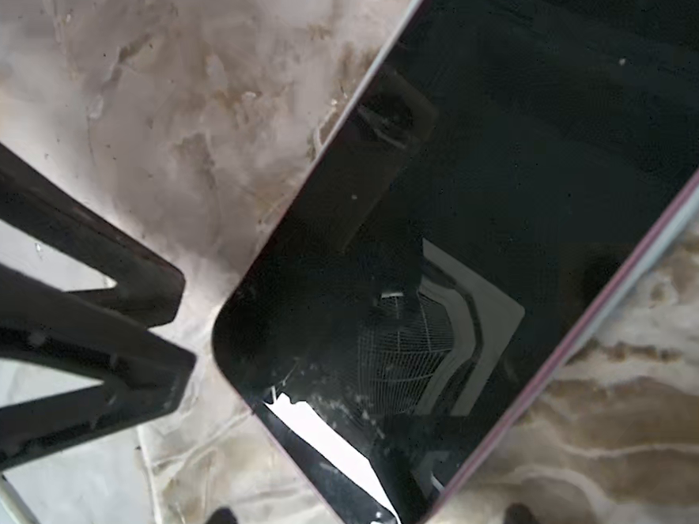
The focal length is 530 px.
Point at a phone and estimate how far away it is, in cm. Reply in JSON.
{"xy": [527, 190], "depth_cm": 11.8}
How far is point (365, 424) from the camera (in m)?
0.132
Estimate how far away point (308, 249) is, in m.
0.141
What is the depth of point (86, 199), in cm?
18.9
